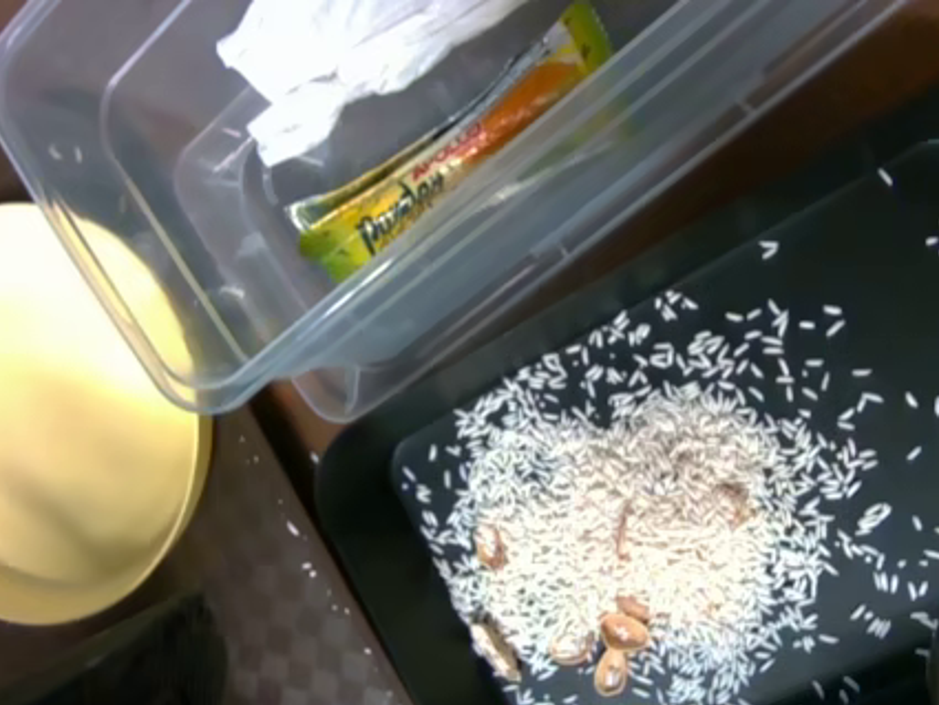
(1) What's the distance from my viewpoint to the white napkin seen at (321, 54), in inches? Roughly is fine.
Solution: ~10 in
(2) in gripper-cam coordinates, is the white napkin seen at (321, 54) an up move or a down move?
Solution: up
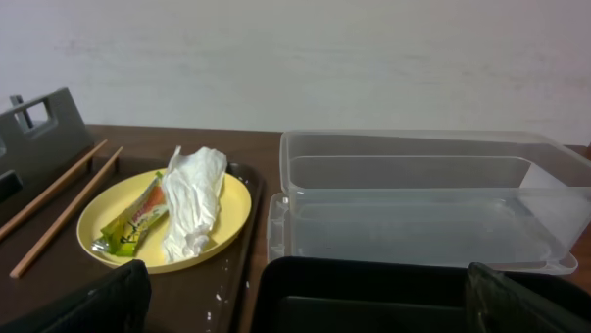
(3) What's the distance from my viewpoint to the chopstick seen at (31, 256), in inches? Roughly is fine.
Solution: ~12 in
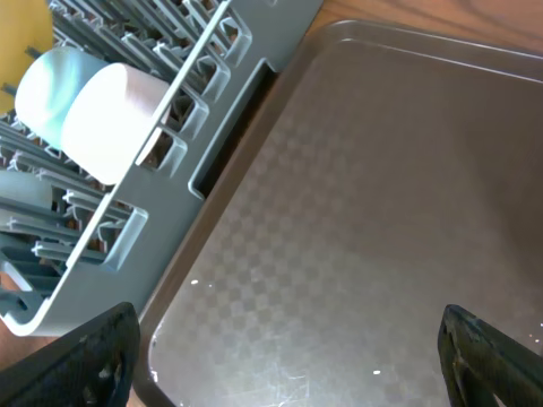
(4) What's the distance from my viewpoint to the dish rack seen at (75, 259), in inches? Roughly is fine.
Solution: ~11 in
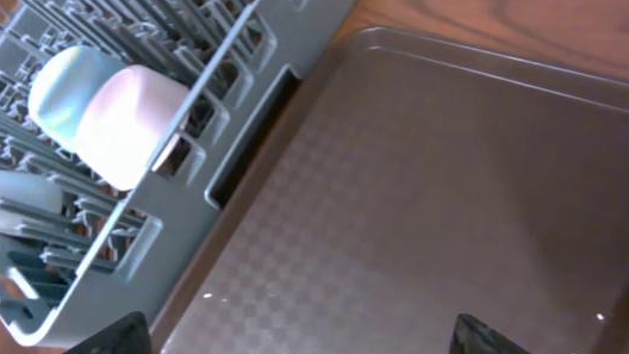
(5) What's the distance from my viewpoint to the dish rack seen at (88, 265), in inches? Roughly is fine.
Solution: ~11 in
